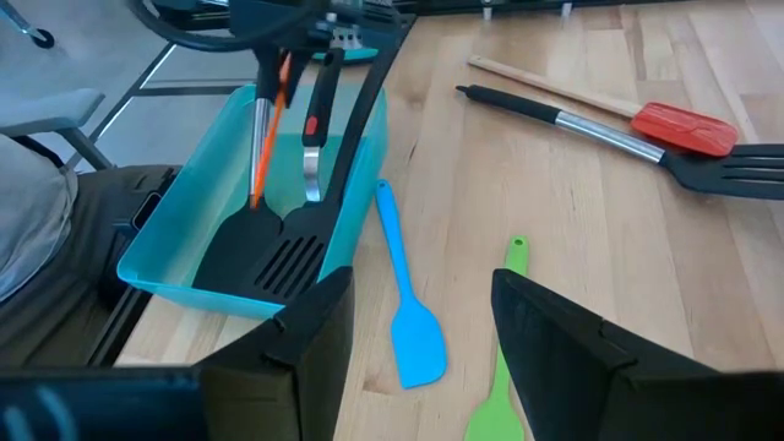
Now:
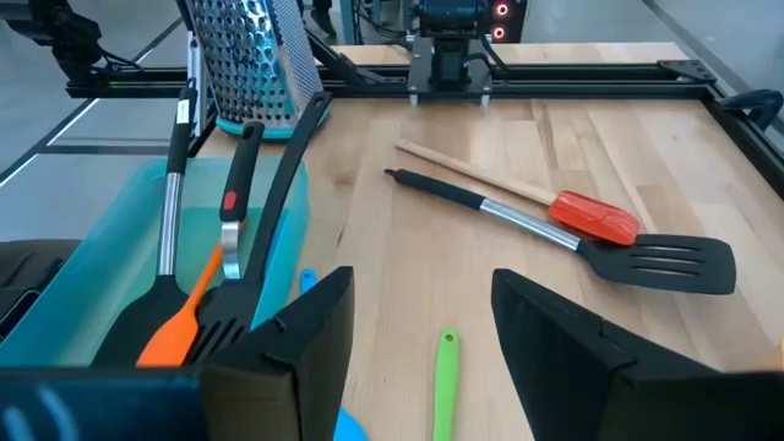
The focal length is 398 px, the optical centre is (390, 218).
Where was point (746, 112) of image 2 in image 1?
out of view
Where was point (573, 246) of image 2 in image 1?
[656, 158]
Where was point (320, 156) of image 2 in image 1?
[392, 76]
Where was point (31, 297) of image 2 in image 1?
[155, 200]
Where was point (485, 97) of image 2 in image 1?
[567, 6]
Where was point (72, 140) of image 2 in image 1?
[161, 83]
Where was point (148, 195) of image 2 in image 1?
[238, 115]
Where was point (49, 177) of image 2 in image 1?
[145, 118]
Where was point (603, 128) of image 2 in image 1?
[706, 32]
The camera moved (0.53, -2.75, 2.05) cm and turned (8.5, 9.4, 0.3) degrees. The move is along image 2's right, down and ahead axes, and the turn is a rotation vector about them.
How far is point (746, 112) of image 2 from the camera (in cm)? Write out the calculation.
Match in image 1: out of view, so can't triangulate
Estimated depth ≈ 52.0 cm
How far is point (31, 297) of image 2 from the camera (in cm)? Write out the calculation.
Match in image 1: (155, 200)
Lens distortion: small
Corrected for the turn = (155, 200) rotated by (-8.5, -9.4, -0.3) degrees = (55, 262)
Shift in y = 262 − 297 = -35 px
Pixels from centre = 262 − 218 = 44 px
Depth = (focal length × move down − pixels from centre × move ahead) / shift = (398 × (-2.75) − 44 × 2.05) / (-35) = (-1094.5 − 90.2) / (-35) = -1184.7 / (-35) = 33.8 cm
